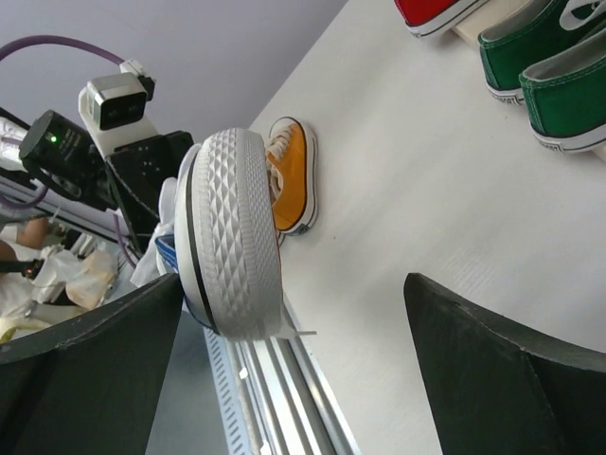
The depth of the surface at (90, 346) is 82 mm.
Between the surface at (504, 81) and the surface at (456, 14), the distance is 178 mm.
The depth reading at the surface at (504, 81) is 338 mm.
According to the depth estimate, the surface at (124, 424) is 99 mm from the camera.
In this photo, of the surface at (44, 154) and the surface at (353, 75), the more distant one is the surface at (353, 75).
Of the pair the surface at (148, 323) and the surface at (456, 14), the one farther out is the surface at (456, 14).
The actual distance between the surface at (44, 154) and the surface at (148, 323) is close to 305 mm.
